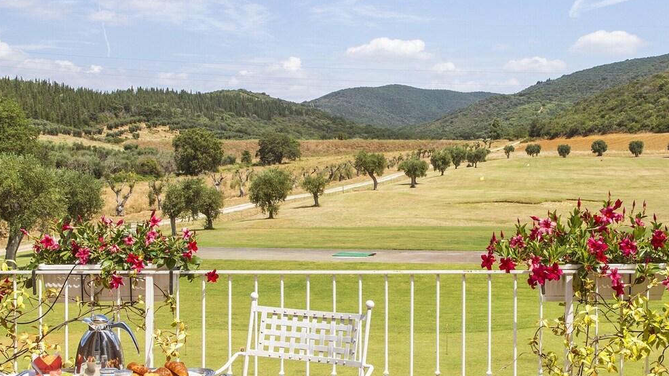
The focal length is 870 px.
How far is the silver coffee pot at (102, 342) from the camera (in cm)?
266.8
